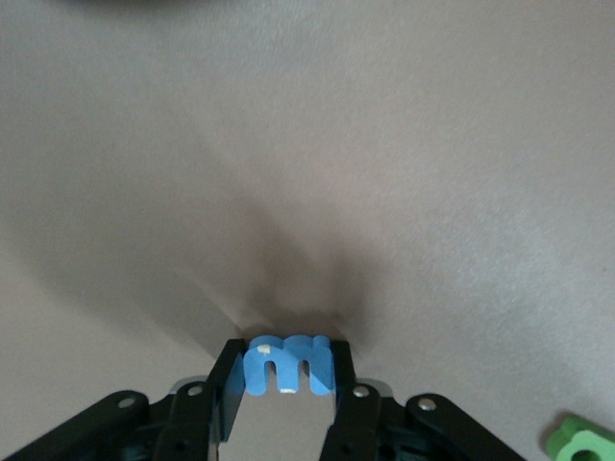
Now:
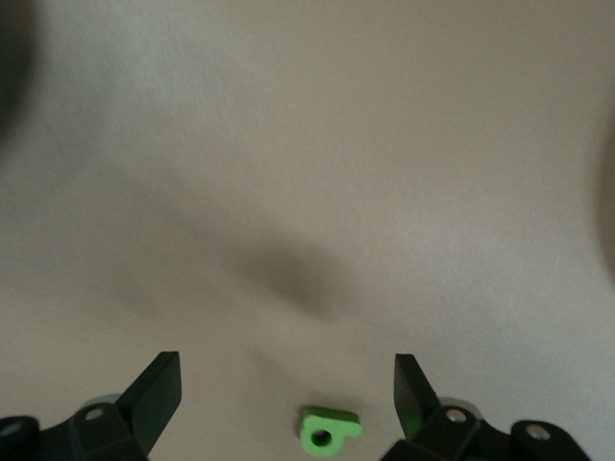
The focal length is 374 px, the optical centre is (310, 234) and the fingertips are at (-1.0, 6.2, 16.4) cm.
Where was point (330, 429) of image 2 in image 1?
[603, 453]
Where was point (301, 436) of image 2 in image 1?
[557, 451]
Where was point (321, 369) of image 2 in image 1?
out of view
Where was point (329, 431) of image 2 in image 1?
[599, 455]
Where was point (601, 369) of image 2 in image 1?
out of view
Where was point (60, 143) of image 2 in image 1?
out of view
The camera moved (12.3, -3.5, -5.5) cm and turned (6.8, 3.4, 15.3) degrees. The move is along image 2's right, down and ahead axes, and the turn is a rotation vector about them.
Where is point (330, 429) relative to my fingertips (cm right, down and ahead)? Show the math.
Same point in image 1: (603, 453)
Lens distortion: small
With the camera's turn undone = (603, 453) rotated by (-6.8, -3.4, -15.3) degrees = (639, 417)
Disparity in x = 639 − 330 = 309 px
Pixels from centre = 639 − 310 = 329 px
Depth = (focal length × move right − pixels from centre × move ahead) ÷ disparity = (374 × 12.3 − 329 × (-5.5)) ÷ 309 = (4600.2 − (-1809.5)) ÷ 309 = 6409.7 ÷ 309 = 20.7 cm
Right of the camera = (x − centre x) × depth ÷ focal length = (330 − 310) × 20.7 ÷ 374 = 1.1 cm
Down from the camera = (y − centre y) × depth ÷ focal length = (429 − 234) × 20.7 ÷ 374 = 10.8 cm
Offset = (right, down, depth) − fingertips = (1.1, 10.8, 20.7) − (-1.0, 6.2, 16.4) = (2.1, 4.6, 4.3) cm
Would closing now pinch that exact spot? no
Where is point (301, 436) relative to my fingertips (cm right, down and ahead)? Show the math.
Same point in image 1: (557, 451)
Lens distortion: small
With the camera's turn undone = (557, 451) rotated by (-6.8, -3.4, -15.3) degrees = (596, 429)
Disparity in x = 596 − 301 = 295 px
Pixels from centre = 596 − 310 = 286 px
Depth = (focal length × move right − pixels from centre × move ahead) ÷ disparity = (374 × 12.3 − 286 × (-5.5)) ÷ 295 = (4600.2 − (-1573)) ÷ 295 = 6173.2 ÷ 295 = 20.9 cm
Right of the camera = (x − centre x) × depth ÷ focal length = (301 − 310) × 20.9 ÷ 374 = -0.5 cm
Down from the camera = (y − centre y) × depth ÷ focal length = (436 − 234) × 20.9 ÷ 374 = 11.3 cm
Offset = (right, down, depth) − fingertips = (-0.5, 11.3, 20.9) − (-1.0, 6.2, 16.4) = (0.5, 5.1, 4.5) cm
Would closing now pinch that exact spot? no
